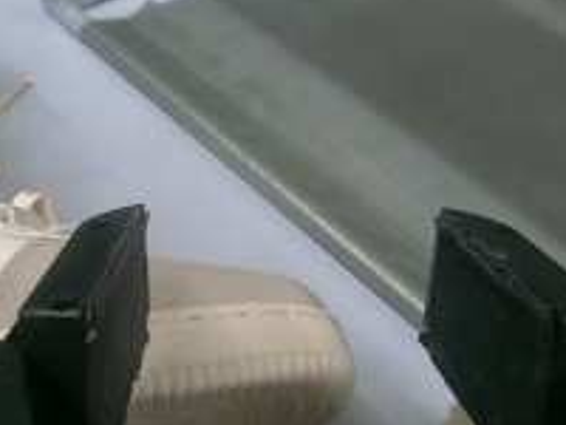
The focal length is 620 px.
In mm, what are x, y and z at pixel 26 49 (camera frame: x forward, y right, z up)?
(284, -122, 77)

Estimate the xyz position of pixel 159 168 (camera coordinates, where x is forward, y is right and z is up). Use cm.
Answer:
(24.6, -5.0, 1.8)

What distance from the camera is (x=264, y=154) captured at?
25.2cm

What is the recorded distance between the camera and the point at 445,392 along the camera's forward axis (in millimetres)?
200

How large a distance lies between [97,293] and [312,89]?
22.7 cm

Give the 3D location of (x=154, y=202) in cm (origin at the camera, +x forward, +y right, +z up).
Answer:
(23.4, -5.0, 0.4)

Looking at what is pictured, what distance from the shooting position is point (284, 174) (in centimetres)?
24.7

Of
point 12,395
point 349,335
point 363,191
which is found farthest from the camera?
point 363,191

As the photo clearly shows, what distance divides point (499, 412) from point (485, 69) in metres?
0.262

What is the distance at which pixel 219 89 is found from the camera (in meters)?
0.278

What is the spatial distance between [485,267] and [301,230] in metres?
0.151

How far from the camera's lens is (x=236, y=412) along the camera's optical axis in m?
0.140

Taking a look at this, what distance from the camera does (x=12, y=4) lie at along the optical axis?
0.306 meters

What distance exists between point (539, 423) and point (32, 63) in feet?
0.876

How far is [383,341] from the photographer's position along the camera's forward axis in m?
0.209

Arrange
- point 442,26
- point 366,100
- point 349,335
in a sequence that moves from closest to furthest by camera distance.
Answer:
point 349,335, point 366,100, point 442,26

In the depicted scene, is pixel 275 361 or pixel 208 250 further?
pixel 208 250

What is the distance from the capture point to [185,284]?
13.0 cm

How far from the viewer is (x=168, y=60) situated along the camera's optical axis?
0.938ft

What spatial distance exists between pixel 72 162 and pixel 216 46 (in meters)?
0.098

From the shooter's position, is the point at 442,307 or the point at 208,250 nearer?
the point at 442,307

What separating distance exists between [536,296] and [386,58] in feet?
0.821

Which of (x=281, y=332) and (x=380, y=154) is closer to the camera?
(x=281, y=332)
